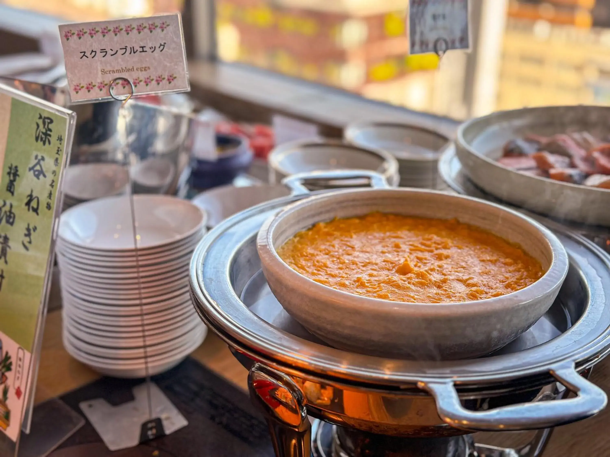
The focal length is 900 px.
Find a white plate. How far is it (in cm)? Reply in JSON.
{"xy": [118, 222], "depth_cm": 103.3}
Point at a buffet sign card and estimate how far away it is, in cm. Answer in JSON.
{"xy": [125, 57], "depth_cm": 81.7}
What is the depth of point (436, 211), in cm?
87.1
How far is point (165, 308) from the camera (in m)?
0.937
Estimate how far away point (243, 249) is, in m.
0.832
